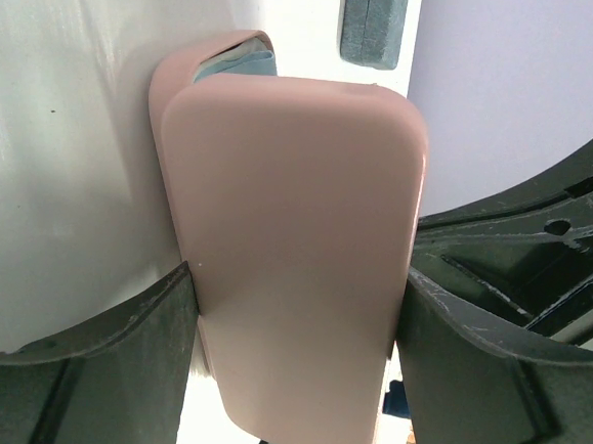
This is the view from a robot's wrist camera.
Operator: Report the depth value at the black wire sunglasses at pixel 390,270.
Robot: The camera can't see the black wire sunglasses from here.
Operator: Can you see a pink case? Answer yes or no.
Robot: yes
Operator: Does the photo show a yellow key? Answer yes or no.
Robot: no
